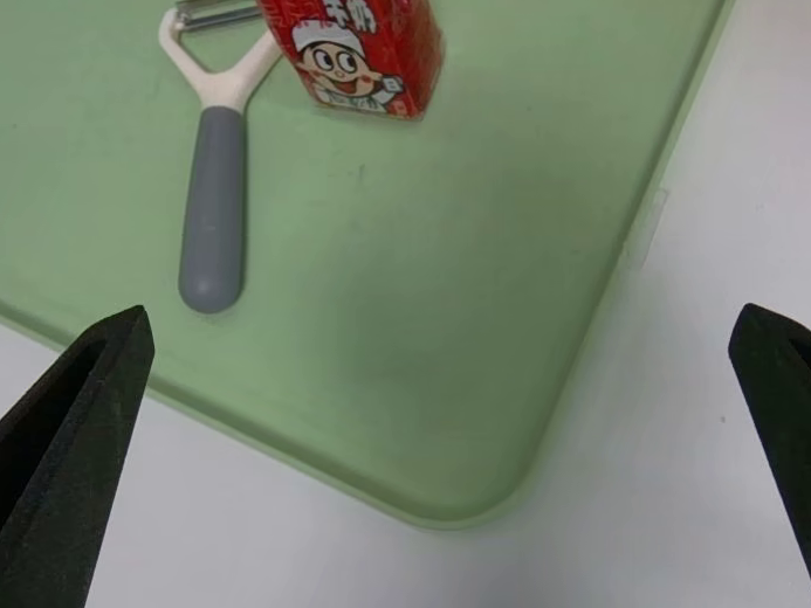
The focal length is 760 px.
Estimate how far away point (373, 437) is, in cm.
27.7
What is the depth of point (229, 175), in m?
0.301
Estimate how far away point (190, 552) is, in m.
0.292
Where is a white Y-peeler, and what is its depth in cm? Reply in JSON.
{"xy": [213, 244], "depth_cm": 29.2}
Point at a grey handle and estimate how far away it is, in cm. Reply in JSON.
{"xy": [219, 166], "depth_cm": 30.1}
